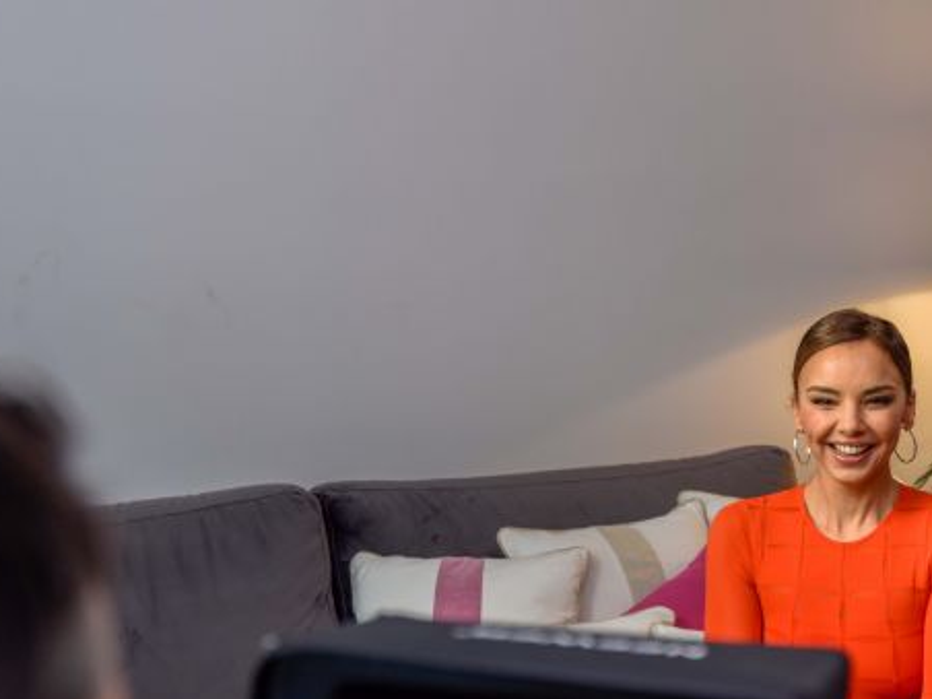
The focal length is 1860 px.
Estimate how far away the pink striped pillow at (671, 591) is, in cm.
297.8
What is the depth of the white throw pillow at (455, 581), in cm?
287.1
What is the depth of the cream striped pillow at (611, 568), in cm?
302.3
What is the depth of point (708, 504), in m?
3.219
